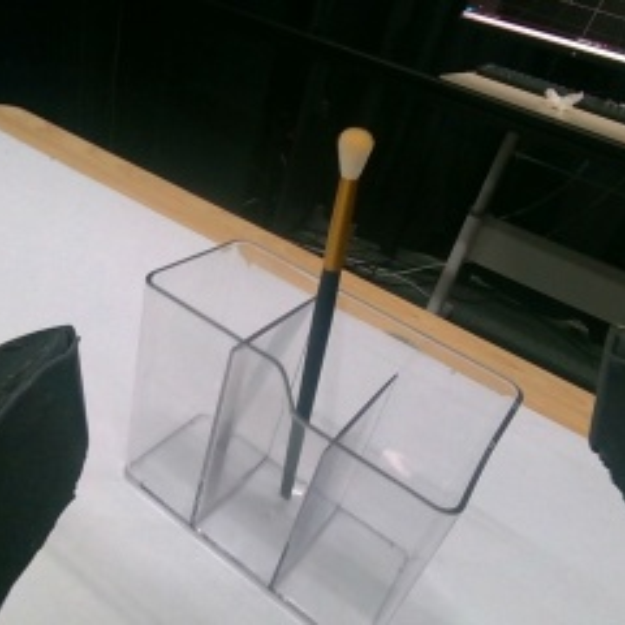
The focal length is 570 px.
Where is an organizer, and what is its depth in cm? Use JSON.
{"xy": [334, 542], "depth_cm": 19.1}
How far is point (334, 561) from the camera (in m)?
0.195
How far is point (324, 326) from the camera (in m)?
0.227
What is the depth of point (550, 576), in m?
0.262
